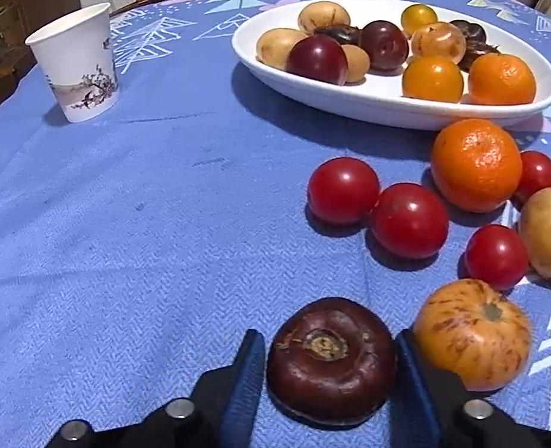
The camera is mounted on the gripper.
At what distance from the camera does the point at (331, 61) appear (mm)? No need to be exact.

198 mm.

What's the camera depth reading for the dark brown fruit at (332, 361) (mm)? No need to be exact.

102 mm.

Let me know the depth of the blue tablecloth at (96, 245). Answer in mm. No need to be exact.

167 mm.

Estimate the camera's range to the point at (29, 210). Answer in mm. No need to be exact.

189 mm.

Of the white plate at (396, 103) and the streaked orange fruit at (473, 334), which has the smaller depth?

The streaked orange fruit.

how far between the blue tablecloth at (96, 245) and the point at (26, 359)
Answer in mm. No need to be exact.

66 mm.

